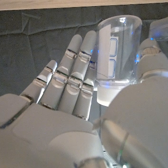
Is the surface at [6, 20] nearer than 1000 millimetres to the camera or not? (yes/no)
Yes.
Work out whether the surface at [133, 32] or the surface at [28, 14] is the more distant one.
The surface at [28, 14].
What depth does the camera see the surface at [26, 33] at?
531 millimetres.
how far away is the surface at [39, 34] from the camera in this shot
542 millimetres.
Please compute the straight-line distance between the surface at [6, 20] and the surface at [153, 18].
767 millimetres.
